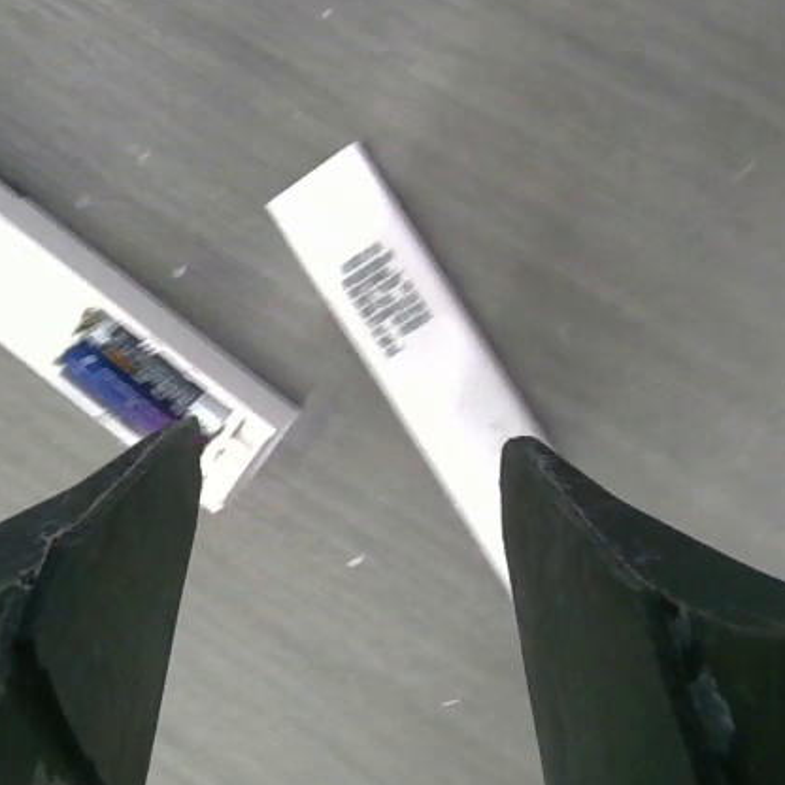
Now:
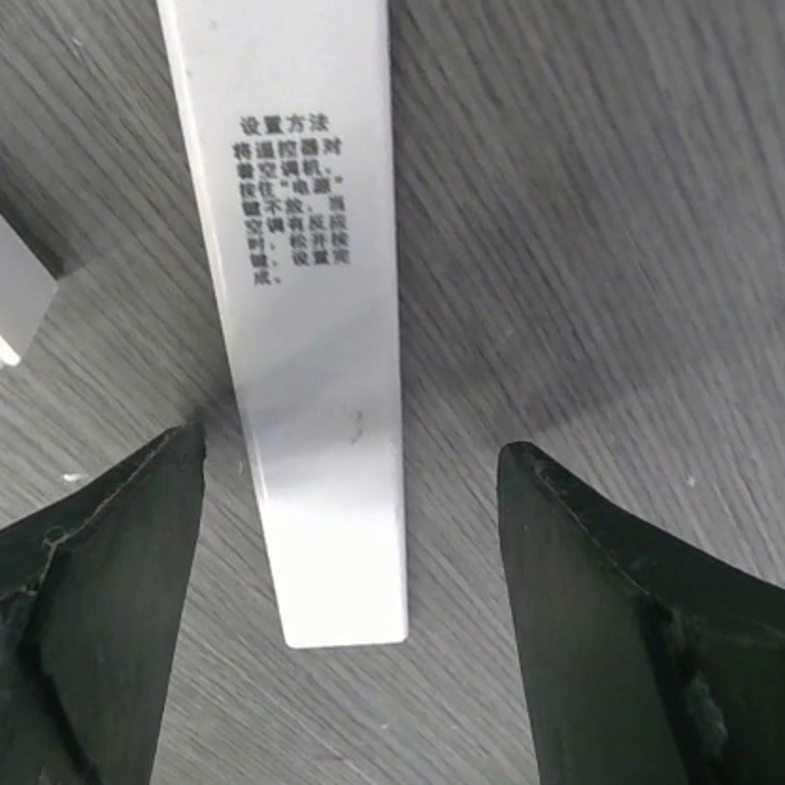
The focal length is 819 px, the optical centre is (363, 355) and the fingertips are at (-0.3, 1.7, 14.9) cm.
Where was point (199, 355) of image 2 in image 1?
[388, 430]
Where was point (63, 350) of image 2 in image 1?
[315, 462]
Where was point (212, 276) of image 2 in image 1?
[365, 363]
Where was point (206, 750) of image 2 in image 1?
out of view
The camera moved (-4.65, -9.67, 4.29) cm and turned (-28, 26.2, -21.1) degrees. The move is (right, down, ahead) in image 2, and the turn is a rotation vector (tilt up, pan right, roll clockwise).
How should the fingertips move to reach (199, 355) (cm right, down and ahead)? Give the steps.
In image 1: (388, 430)
Lens distortion: small
Corrected for the turn = (388, 430) rotated by (28, -26.2, 21.1) degrees = (26, -77)
Disparity in y = -77 − 355 = -432 px
Pixels from centre = -77 − 355 = -432 px
Depth = (focal length × move down − pixels from centre × move ahead) / disparity = (819 × (-9.67) − (-432) × 4.29) / (-432) = (-7919.73 − (-1853.28)) / (-432) = -6066.45 / (-432) = 14.0 cm
Right of the camera = (x − centre x) × depth / focal length = (199 − 363) × 14.0 / 819 = -2.8 cm
Down from the camera = (y − centre y) × depth / focal length = (355 − 355) × 14.0 / 819 = 0.0 cm
Offset = (right, down, depth) − fingertips = (-2.8, 0.0, 14.0) − (-0.3, 1.7, 14.9) = (-2.5, -1.7, -0.9) cm
Between the fingers? maybe
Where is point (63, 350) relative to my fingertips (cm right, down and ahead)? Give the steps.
In image 1: (315, 462)
Lens distortion: small
Corrected for the turn = (315, 462) rotated by (28, -26.2, 21.1) degrees = (-80, -81)
Disparity in y = -81 − 350 = -431 px
Pixels from centre = -81 − 355 = -436 px
Depth = (focal length × move down − pixels from centre × move ahead) / disparity = (819 × (-9.67) − (-436) × 4.29) / (-431) = (-7919.73 − (-1870.44)) / (-431) = -6049.29 / (-431) = 14.0 cm
Right of the camera = (x − centre x) × depth / focal length = (63 − 363) × 14.0 / 819 = -5.1 cm
Down from the camera = (y − centre y) × depth / focal length = (350 − 355) × 14.0 / 819 = -0.1 cm
Offset = (right, down, depth) − fingertips = (-5.1, -0.1, 14.0) − (-0.3, 1.7, 14.9) = (-4.8, -1.8, -0.9) cm
Between the fingers? no
